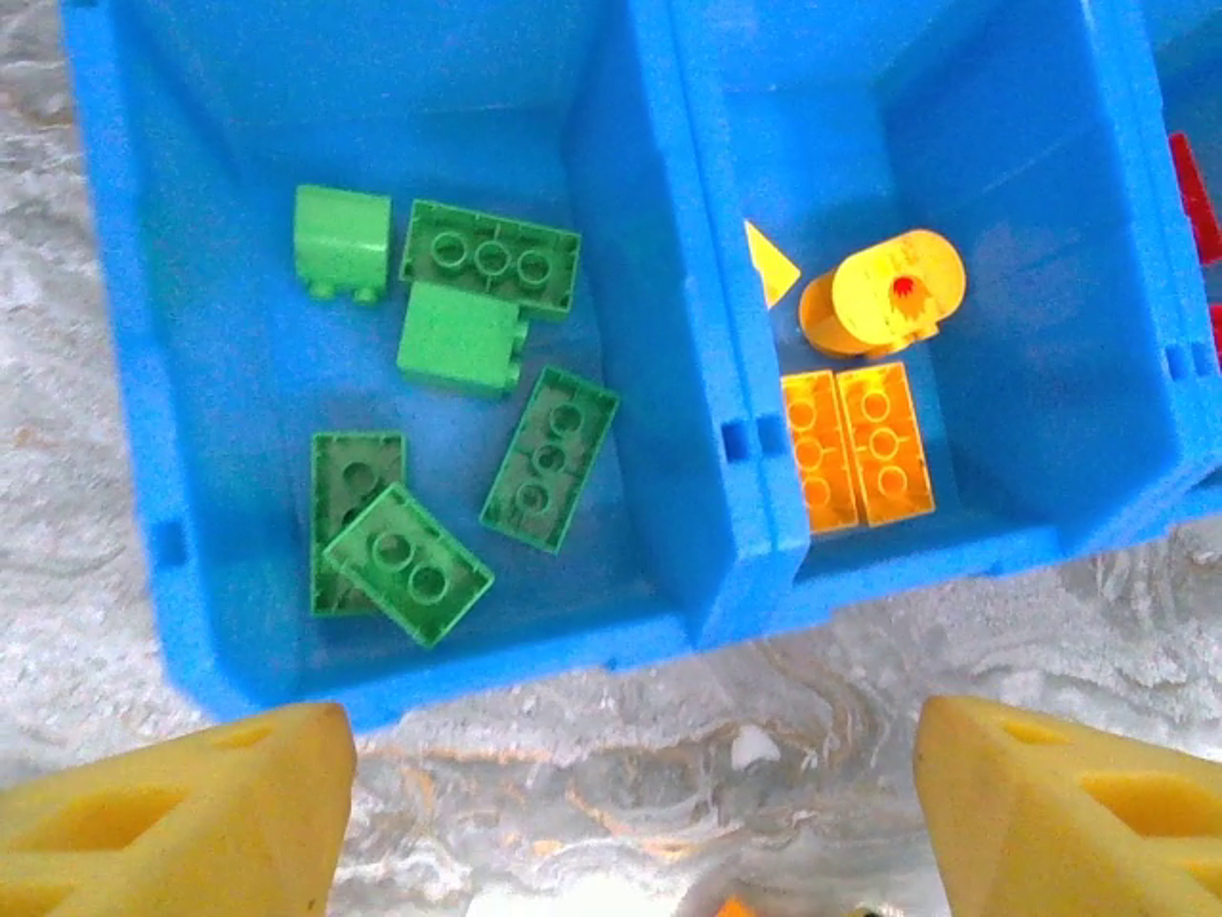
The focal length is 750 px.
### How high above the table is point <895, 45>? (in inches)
1.5 inches.

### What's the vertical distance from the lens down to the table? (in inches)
11.9 inches.

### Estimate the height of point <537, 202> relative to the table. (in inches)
0.0 inches.

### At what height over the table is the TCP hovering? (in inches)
8.3 inches.

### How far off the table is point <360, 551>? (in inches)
1.7 inches.

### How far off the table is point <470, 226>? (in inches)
0.7 inches.

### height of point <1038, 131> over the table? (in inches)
3.2 inches.

